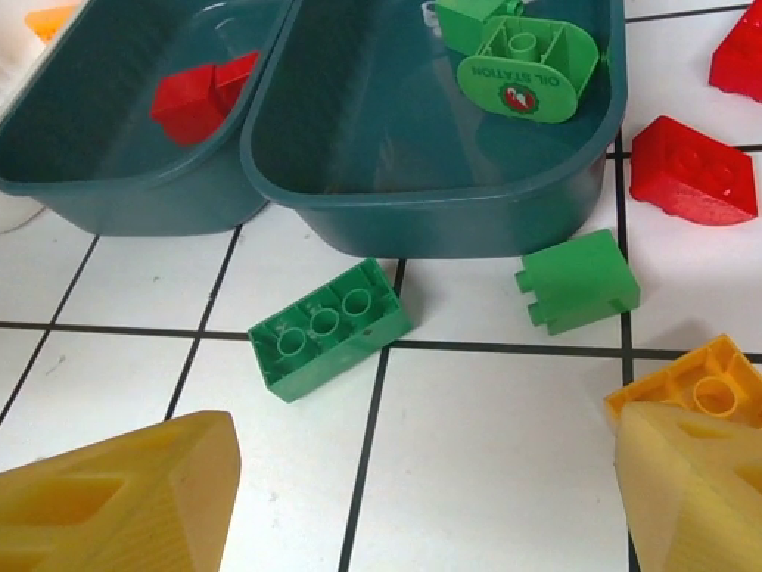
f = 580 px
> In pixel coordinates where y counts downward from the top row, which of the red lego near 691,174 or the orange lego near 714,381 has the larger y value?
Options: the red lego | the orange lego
the orange lego
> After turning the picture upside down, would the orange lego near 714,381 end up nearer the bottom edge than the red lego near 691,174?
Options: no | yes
no
